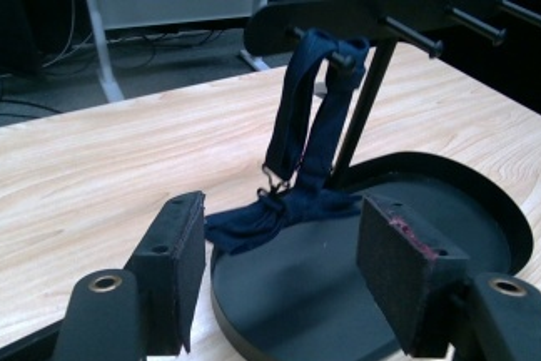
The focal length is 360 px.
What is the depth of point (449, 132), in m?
0.46
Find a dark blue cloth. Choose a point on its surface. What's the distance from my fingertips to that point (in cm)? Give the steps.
Where the fingertips would meet: pixel (280, 221), depth: about 11.2 cm
Dark blue cloth: pixel (242, 228), depth: about 20.0 cm
Ahead = object depth - fingertip depth = 20.0 - 11.2 = 8.8 cm
Right of the fingertips: about -1.2 cm
Down from the fingertips: about 0.9 cm
Straight-line distance = sqrt(ahead^2 + right^2 + down^2) = sqrt(8.8^2 + (-1.2)^2 + 0.9^2) = 8.9 cm
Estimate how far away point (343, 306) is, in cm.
27.8
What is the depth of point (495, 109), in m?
0.51
